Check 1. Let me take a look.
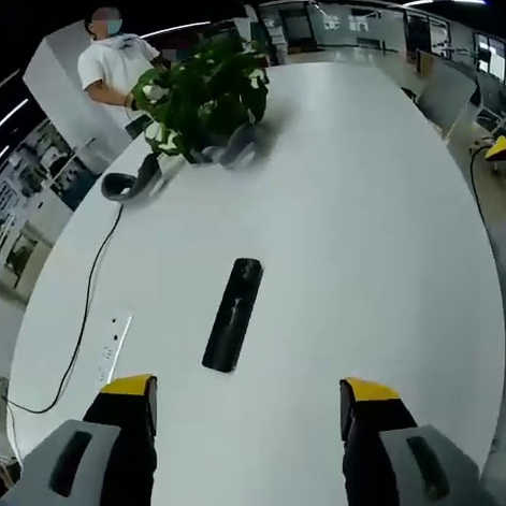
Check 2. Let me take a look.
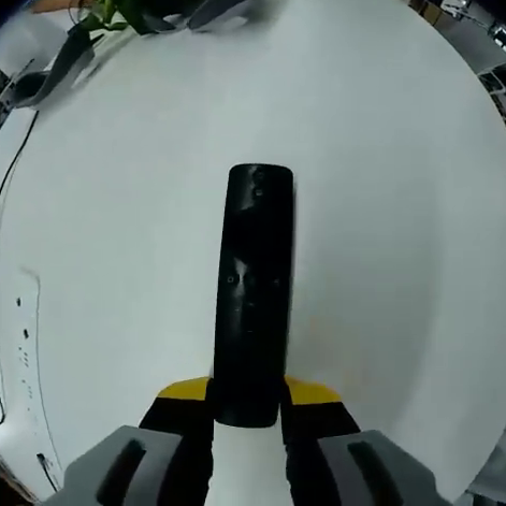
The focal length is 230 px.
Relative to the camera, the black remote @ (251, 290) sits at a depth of eleven centimetres.
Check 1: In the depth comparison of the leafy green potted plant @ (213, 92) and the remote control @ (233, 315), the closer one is the remote control.
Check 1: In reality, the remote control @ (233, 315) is four centimetres wide.
